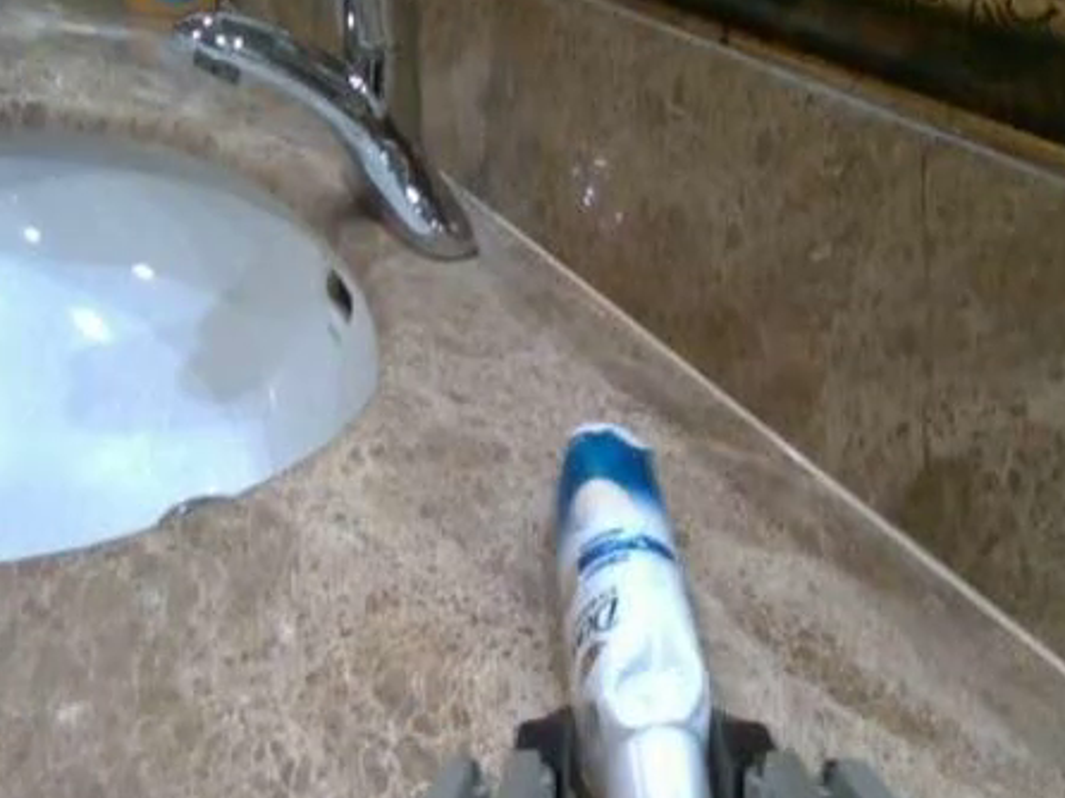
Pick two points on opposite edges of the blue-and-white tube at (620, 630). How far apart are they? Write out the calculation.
Physical span ≈ 3.7 cm
Endpoints: (565, 637), (695, 623)
Span in pixels = √((695 − 565)² + (637 − 623)²) = 131 px
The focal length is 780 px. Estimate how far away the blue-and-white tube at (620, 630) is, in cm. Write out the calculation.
Depth = focal length × physical span ÷ span in pixels = 780 × 3.7 ÷ 131 = 22.0 cm
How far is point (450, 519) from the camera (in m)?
0.298
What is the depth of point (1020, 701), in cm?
27.1
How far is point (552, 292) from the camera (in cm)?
47.7
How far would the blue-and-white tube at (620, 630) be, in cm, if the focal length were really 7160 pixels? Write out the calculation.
Depth = focal length × physical span ÷ span in pixels = 7160 × 3.7 ÷ 131 = 202.2 cm
